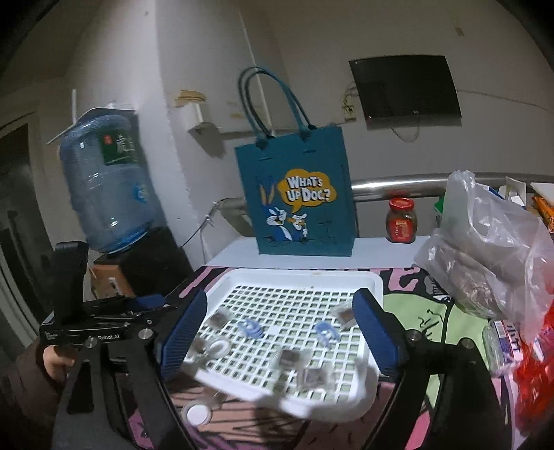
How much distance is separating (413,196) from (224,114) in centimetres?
71.2

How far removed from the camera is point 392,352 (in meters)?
0.066

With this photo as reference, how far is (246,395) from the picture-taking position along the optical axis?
0.605ft

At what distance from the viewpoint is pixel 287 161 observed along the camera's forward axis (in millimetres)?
480

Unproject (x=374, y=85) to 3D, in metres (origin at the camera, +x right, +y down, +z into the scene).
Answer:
(0.655, -1.004, 1.089)

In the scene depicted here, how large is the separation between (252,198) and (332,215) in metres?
0.206

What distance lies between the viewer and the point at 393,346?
0.067 m

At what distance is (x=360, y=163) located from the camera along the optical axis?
1447 mm

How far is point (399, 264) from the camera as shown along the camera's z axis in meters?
0.396

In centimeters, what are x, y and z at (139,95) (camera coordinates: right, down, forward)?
(-46.9, -46.1, 49.2)

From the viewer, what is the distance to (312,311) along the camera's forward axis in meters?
0.333

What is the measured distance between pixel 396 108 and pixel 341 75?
1.505 ft

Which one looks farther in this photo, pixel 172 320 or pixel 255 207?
pixel 255 207

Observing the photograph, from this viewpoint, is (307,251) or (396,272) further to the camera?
(307,251)

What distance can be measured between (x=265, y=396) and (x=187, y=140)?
655mm

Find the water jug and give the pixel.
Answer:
[104, 180]

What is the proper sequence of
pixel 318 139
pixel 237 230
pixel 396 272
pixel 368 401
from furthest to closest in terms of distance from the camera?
pixel 237 230, pixel 318 139, pixel 396 272, pixel 368 401

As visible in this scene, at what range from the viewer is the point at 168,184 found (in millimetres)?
597
